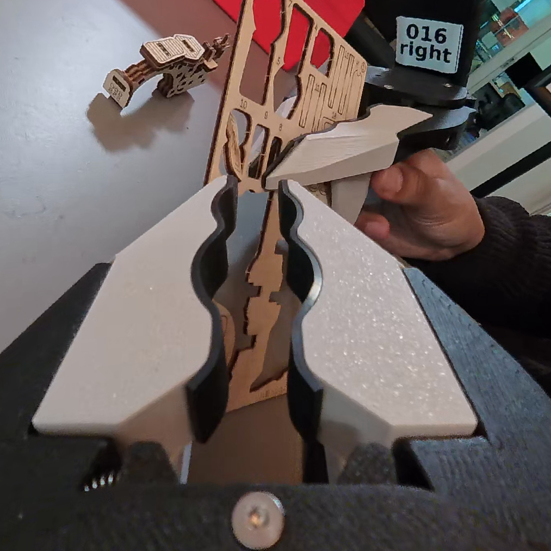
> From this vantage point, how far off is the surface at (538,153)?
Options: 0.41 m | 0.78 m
0.78 m
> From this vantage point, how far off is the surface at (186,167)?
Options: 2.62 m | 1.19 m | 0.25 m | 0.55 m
0.25 m
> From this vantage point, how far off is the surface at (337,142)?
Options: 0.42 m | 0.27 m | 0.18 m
0.18 m
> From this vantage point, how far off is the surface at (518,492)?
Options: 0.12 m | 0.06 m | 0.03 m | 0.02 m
0.06 m
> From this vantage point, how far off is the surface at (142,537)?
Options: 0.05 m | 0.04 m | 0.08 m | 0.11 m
0.05 m
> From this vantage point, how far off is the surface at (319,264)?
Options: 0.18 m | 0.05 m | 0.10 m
0.10 m
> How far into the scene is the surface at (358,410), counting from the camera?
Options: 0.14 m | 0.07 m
0.07 m
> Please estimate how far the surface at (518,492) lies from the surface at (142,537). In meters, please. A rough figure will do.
0.05 m
